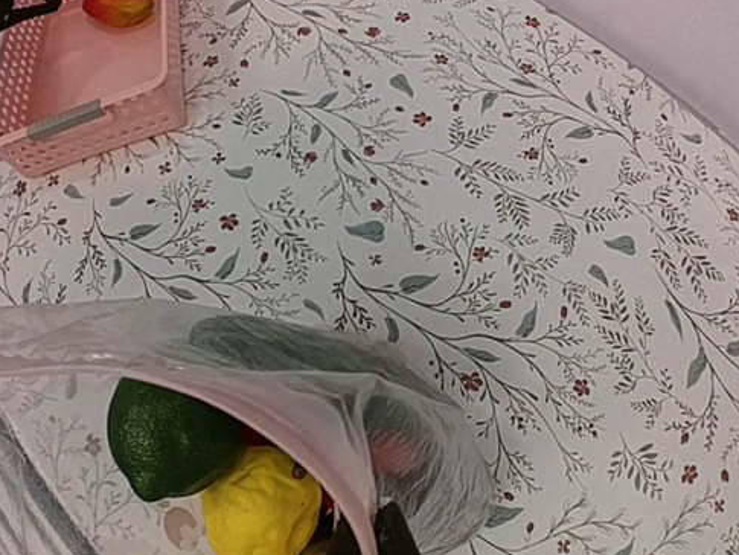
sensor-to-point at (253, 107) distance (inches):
18.9
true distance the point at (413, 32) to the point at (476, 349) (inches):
13.2
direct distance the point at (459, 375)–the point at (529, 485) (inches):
4.0
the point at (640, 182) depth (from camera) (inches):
17.5
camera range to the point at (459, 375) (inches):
15.5
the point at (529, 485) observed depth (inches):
14.3
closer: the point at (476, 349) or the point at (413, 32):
point at (476, 349)
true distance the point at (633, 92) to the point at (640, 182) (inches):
4.4
